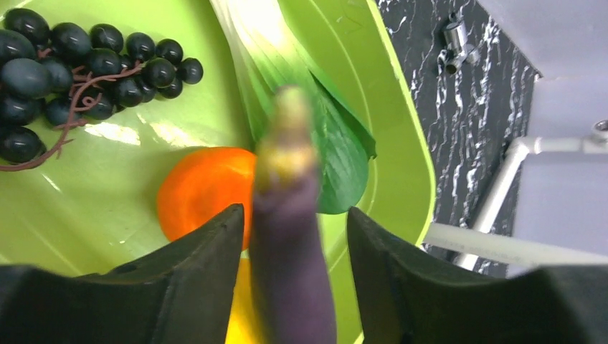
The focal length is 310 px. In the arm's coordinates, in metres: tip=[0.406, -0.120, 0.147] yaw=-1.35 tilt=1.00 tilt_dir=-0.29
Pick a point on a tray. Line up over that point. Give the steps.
Tray: at (107, 215)
Going straight down, the gripper lands at: (230, 197)
Offset right in the picture ≈ -0.064 m
Offset up in the picture ≈ -0.013 m
Picture right, in the arm's axes = (cos(yaw), sin(yaw)) = (cos(-1.35), sin(-1.35)) = (0.219, -0.976)
Picture up, in the arm's axes = (-sin(yaw), cos(yaw)) = (0.976, 0.219)
Move = offset right × picture right + offset up × picture up = -0.064 × (0.219, -0.976) + (-0.013) × (0.976, 0.219) = (-0.027, 0.060) m
Target = tip + move = (0.406, -0.120) + (-0.027, 0.060) = (0.379, -0.060) m
Distance to move = √((-0.027)² + 0.060²) = 0.066 m
Lined up already (within 0.02 m)? 0.066 ≥ 0.02, so no
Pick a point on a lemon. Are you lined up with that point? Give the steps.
Lemon: at (240, 315)
Going straight down, the gripper lands at: (230, 197)
Offset right in the picture ≈ 0.005 m
Offset up in the picture ≈ -0.080 m
Picture right, in the arm's axes = (cos(yaw), sin(yaw)) = (cos(-1.35), sin(-1.35)) = (0.219, -0.976)
Picture up, in the arm's axes = (-sin(yaw), cos(yaw)) = (0.976, 0.219)
Move = offset right × picture right + offset up × picture up = 0.005 × (0.219, -0.976) + (-0.080) × (0.976, 0.219) = (-0.077, -0.022) m
Target = tip + move = (0.406, -0.120) + (-0.077, -0.022) = (0.329, -0.142) m
Distance to move = √((-0.077)² + (-0.022)²) = 0.080 m
Lined up (within 0.02 m)? 0.080 ≥ 0.02, so no
